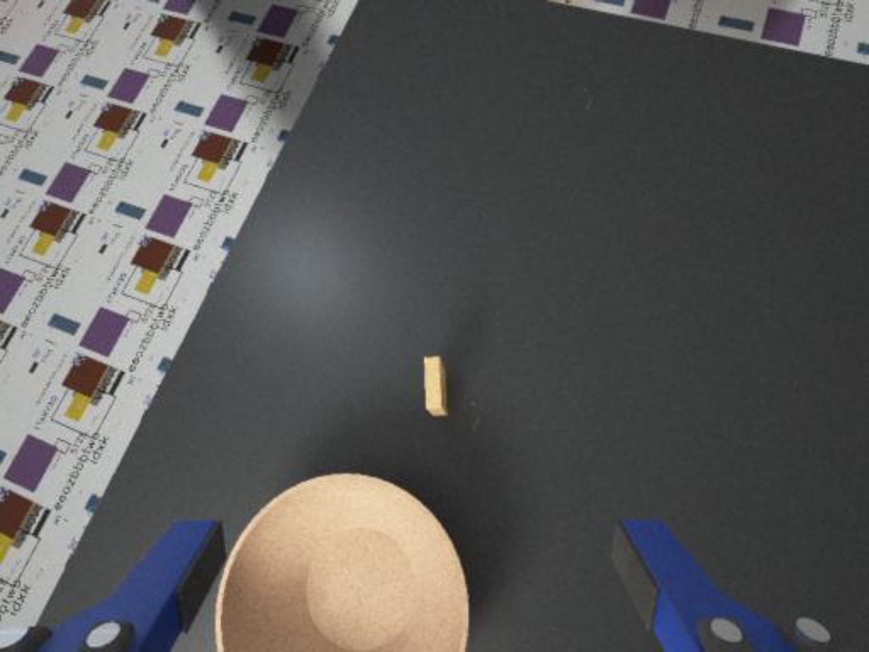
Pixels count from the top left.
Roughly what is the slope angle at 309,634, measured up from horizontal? About 38°
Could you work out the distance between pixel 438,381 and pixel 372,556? About 6.1 inches
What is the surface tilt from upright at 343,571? About 90°
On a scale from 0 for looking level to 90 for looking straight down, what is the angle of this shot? About 73°
